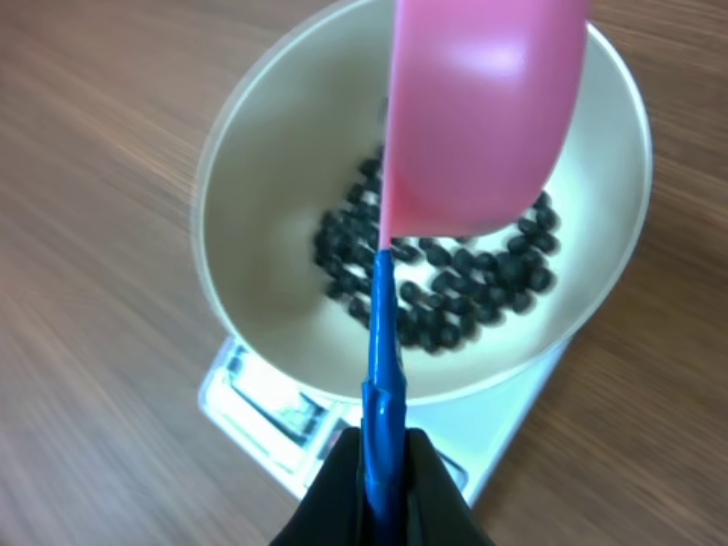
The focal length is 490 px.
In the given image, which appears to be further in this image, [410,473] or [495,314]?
[495,314]

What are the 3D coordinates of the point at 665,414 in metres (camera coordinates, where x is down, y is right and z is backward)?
(0.063, 0.133, -0.210)

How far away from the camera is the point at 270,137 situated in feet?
0.75

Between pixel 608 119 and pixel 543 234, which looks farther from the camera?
pixel 543 234

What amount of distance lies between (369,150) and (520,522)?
0.19 metres

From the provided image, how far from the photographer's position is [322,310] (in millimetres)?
237

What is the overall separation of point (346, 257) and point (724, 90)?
0.21 metres

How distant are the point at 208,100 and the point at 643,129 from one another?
0.31 meters

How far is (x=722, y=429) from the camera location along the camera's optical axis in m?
0.20

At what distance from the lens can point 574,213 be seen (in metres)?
0.20

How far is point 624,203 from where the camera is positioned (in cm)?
15.6

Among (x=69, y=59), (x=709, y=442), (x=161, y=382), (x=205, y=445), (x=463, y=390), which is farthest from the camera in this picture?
(x=69, y=59)

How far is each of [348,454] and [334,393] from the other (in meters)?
0.08

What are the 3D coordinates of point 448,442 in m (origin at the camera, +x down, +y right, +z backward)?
(0.077, 0.038, -0.221)

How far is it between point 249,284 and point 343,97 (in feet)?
0.33

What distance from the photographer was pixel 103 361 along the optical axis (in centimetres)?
33.6

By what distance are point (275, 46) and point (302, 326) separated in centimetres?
23.9

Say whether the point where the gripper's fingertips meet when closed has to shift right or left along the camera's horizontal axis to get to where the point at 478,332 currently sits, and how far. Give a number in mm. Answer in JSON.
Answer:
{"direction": "right", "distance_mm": 45}

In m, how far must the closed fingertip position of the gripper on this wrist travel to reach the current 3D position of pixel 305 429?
0.17

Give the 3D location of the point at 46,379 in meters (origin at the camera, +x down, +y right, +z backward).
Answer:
(0.075, -0.222, -0.352)

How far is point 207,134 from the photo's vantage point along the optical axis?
36.0cm

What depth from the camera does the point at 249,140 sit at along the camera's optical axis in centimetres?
22.1

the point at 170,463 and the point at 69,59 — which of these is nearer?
the point at 170,463

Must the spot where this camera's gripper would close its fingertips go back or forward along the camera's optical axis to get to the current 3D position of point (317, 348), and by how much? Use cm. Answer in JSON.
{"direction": "forward", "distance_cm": 11.2}

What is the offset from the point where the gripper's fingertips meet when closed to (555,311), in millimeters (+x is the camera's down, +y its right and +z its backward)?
(-20, 70, -92)

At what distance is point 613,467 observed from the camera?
21.2 cm

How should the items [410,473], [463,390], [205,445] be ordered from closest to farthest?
[410,473]
[463,390]
[205,445]
